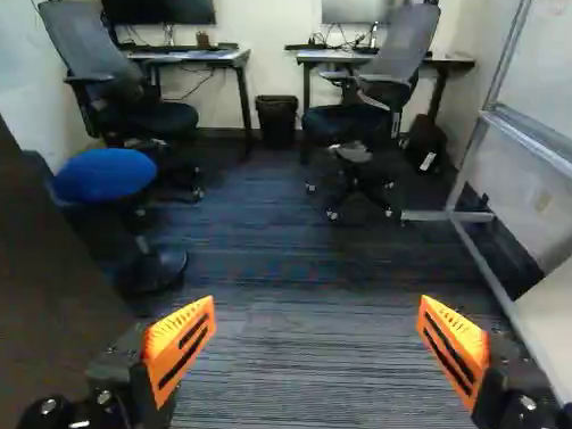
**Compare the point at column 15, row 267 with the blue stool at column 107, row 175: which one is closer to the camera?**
point at column 15, row 267

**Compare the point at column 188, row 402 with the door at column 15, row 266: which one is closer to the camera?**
door at column 15, row 266

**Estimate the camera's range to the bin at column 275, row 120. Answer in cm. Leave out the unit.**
251.4

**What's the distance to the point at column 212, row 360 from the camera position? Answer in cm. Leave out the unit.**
99.9

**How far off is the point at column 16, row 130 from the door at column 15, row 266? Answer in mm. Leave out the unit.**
1886

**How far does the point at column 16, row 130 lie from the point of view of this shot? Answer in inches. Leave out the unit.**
70.4

